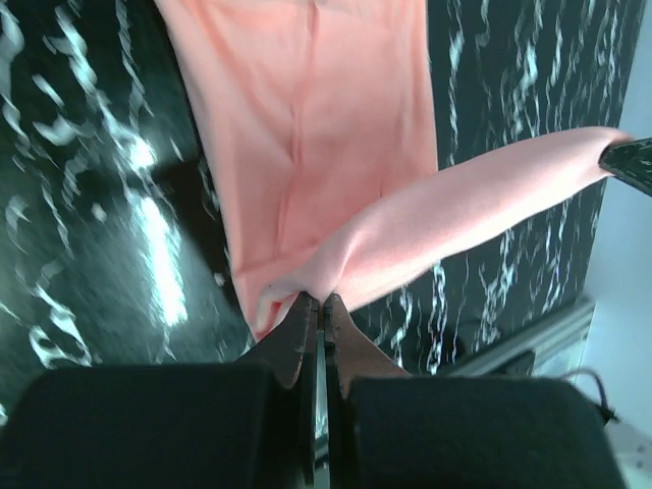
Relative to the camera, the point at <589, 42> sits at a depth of 48.1 centimetres.
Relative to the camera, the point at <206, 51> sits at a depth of 23.1 centimetres.
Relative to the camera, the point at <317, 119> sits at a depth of 28.7 centimetres.
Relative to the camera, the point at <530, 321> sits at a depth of 60.2 centimetres.
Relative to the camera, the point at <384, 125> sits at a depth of 32.4 centimetres.
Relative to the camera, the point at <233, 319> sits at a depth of 30.5 centimetres.
